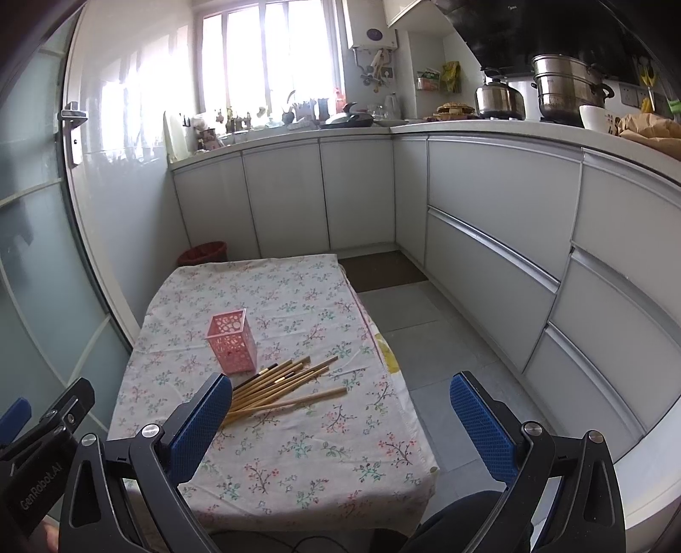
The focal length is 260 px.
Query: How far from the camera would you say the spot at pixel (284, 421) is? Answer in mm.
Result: 380
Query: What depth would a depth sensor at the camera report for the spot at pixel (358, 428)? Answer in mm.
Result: 360
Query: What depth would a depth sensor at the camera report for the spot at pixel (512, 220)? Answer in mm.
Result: 594
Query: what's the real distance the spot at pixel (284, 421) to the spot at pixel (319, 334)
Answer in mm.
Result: 219
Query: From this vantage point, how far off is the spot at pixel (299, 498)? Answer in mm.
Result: 268
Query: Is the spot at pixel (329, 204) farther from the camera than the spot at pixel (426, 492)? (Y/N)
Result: Y
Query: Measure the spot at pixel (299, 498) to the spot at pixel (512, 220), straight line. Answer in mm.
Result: 782
